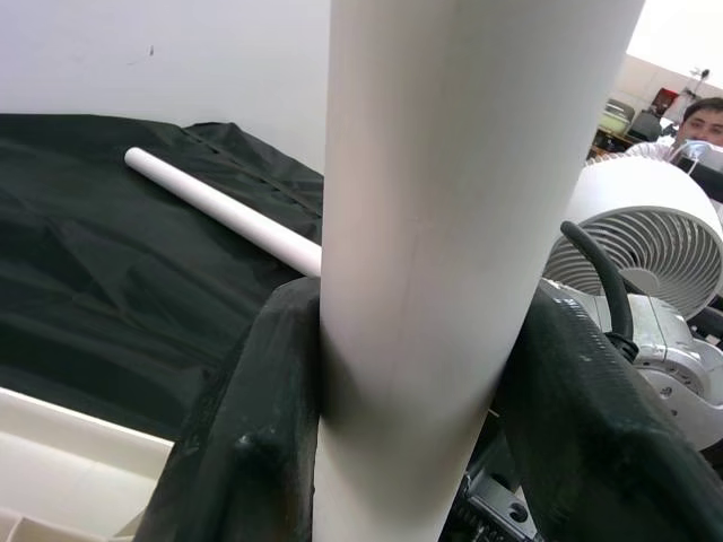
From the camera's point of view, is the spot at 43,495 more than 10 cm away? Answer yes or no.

yes

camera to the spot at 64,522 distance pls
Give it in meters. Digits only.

0.212

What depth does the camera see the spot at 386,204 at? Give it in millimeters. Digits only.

58

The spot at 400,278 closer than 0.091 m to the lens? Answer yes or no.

yes

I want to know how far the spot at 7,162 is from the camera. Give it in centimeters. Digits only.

45.7

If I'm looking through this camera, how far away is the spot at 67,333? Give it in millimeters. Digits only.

312

